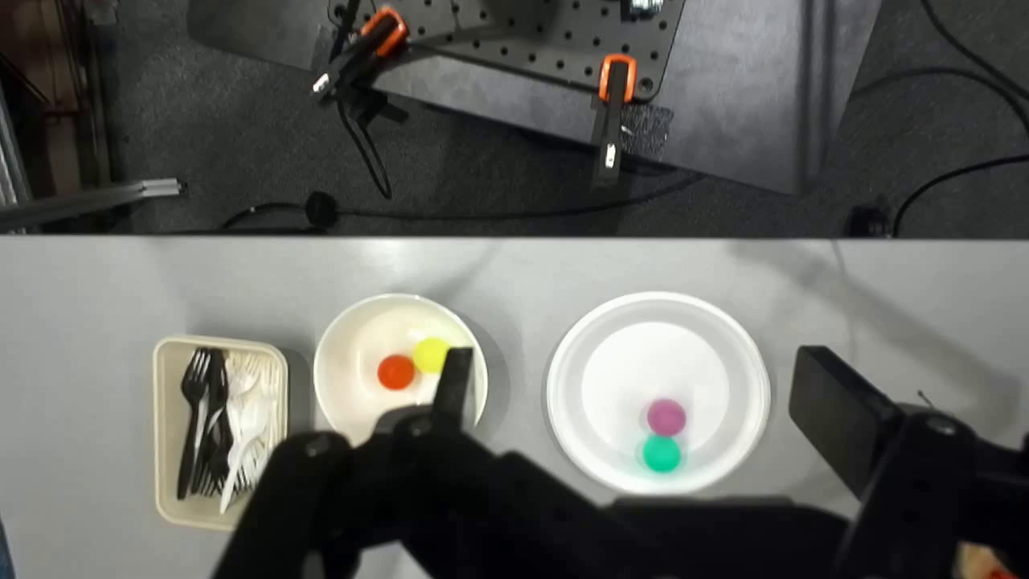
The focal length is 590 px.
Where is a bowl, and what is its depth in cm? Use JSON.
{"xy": [346, 329], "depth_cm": 61.6}
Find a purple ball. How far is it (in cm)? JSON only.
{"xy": [667, 416], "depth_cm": 59.8}
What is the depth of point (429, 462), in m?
0.105
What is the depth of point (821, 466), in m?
0.632
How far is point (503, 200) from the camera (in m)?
1.458
